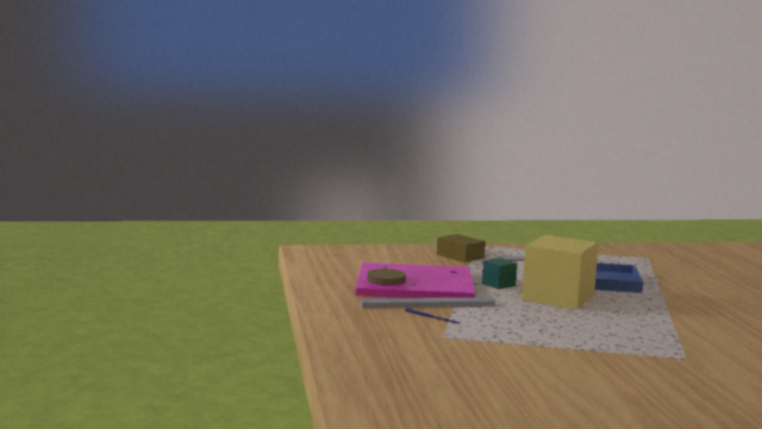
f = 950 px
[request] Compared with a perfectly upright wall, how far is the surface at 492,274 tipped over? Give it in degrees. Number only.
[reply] 0
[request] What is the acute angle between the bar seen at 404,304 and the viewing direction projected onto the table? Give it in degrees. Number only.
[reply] 81
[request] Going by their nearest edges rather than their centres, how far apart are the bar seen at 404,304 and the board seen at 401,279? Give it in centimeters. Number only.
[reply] 0.8
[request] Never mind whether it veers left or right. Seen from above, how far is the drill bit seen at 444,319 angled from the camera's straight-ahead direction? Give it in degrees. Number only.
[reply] 54
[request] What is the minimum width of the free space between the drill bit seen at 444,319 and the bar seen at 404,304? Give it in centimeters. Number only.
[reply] 1.0
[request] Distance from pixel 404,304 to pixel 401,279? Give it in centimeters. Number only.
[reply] 5.4
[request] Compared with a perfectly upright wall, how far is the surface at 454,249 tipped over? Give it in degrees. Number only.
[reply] 1
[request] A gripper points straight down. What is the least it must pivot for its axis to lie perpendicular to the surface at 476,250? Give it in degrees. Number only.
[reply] 90
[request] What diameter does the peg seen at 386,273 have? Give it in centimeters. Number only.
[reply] 4.1
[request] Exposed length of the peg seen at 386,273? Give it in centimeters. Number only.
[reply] 0.8
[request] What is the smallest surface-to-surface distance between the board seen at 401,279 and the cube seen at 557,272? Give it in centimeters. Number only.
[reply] 4.9
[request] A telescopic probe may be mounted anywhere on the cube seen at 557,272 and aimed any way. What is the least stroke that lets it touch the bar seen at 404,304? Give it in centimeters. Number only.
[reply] 3.4
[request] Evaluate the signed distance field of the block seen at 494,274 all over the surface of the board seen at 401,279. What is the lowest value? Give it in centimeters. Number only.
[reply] 1.1
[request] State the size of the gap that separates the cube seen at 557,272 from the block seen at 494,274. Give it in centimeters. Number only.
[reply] 2.4
